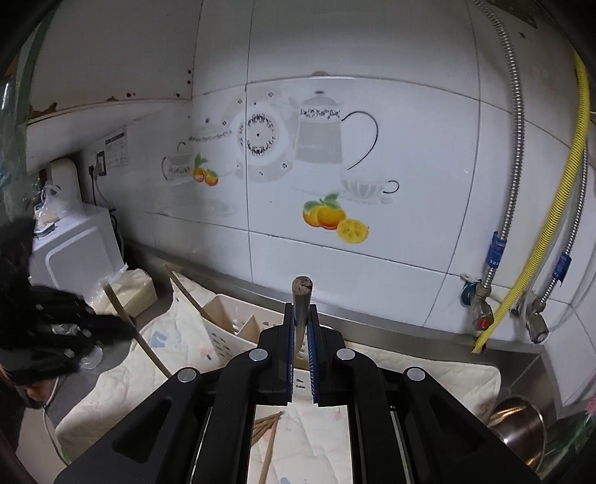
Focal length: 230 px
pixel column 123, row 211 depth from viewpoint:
56.3 cm
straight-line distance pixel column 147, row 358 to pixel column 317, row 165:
48.3 cm
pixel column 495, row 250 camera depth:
21.1 cm
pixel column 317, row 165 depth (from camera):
29.8 cm
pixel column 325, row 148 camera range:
28.3 cm
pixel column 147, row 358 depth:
36.3 cm
